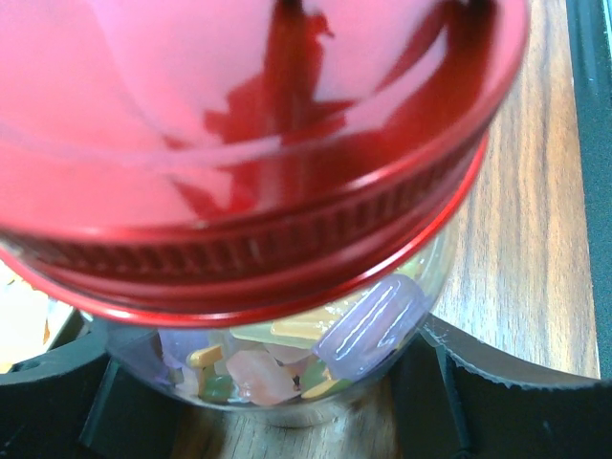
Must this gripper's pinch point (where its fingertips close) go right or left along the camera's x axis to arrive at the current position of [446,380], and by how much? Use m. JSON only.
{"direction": "right", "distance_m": 0.038}

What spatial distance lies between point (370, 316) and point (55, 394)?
5.6 centimetres

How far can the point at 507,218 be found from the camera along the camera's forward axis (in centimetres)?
17.3

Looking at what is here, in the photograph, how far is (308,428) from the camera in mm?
132

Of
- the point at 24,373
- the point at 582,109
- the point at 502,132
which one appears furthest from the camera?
the point at 582,109

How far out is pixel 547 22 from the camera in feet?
0.810

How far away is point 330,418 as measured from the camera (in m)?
0.133

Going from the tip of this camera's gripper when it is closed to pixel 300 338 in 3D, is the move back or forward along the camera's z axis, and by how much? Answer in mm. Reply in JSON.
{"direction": "back", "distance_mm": 78}

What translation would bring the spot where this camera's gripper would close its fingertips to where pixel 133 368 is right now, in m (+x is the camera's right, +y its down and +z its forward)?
(-0.034, 0.007, -0.062)

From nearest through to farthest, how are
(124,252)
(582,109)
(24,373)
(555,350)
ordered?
1. (124,252)
2. (24,373)
3. (555,350)
4. (582,109)

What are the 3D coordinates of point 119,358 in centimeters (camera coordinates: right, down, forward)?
(-4.3, 2.8, 8.2)

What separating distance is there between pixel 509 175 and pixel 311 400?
0.158 metres

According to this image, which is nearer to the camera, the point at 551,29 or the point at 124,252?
the point at 124,252

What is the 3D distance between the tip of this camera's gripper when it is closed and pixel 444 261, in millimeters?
68

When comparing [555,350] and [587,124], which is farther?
[587,124]

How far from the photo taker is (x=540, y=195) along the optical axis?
0.588 ft

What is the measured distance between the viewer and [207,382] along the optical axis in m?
0.077

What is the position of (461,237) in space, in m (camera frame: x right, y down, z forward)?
(0.068, 0.002, 0.169)

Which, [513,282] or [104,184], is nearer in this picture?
[104,184]

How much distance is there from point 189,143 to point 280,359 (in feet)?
0.147

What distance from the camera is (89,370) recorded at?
71mm

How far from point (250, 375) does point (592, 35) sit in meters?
0.330

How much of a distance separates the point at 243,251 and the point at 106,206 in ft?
0.056

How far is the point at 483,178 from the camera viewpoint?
0.607 feet

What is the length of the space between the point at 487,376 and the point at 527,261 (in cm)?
11.6

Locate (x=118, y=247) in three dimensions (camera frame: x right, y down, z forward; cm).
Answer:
(-2.3, 0.2, 4.4)

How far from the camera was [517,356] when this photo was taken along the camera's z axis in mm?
142
